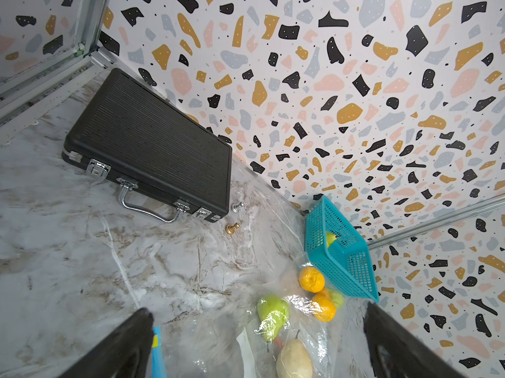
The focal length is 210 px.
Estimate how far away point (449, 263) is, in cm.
79.2
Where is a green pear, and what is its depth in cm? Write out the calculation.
Location: (273, 310)
Edge pixels: (260, 318), (289, 314)
Apparent size = √((289 - 260)² + (318 - 314)²) = 29 px
Real size ≈ 6.7 cm
Distance from the camera = focal length × real size / apparent size = 210 × 6.7 / 29 = 48.5 cm
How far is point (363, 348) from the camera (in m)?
0.764
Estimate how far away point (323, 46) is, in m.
0.474
